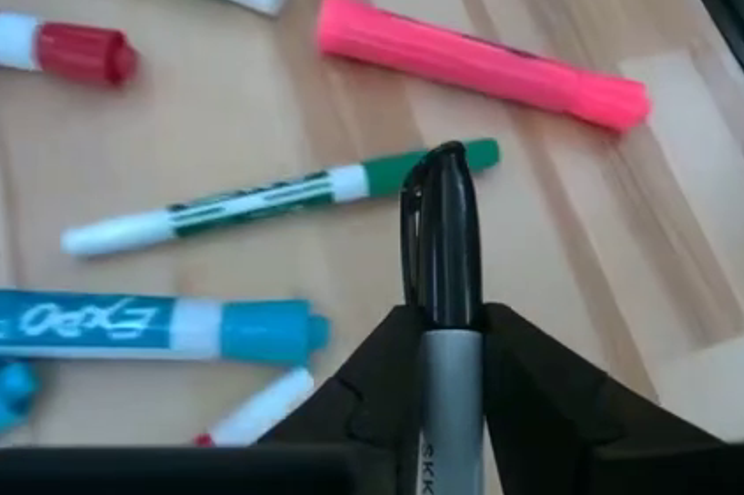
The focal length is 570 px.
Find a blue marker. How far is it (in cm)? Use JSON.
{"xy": [83, 321], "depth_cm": 14.7}
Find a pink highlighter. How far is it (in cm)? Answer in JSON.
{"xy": [482, 60], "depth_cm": 19.7}
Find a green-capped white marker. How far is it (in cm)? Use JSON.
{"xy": [284, 203], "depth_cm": 17.4}
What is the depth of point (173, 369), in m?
0.161
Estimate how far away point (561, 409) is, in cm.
6.6
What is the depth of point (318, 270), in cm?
17.8
